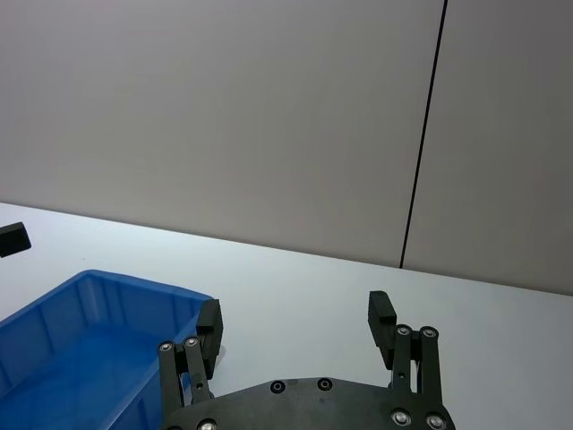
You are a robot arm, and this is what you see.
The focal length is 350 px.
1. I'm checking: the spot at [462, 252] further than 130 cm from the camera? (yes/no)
No.
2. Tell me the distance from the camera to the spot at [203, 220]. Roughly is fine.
67 cm.
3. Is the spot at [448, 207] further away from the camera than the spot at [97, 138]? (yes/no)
No.
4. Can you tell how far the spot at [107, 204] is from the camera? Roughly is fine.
72 cm.
